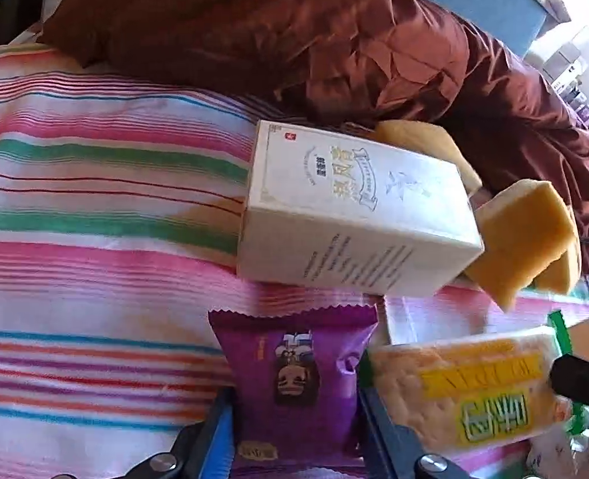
how far away is the point at (519,218) from the camera in this shot
Roughly is fine. Say it as you would aloud.
One hundred eighty-three millimetres.
Answer this for the image: the white packet near (573,452) closer to the camera than the point at (566,223)?
Yes.
So how far away from us is the point at (205,304) in this picture? Roughly is fine. Say it as you would aloud.
One hundred thirty-nine millimetres.
Find the distance between the point at (299,205) and the camera. Roughly is fine. Say it as you would aloud.
One hundred thirty millimetres.
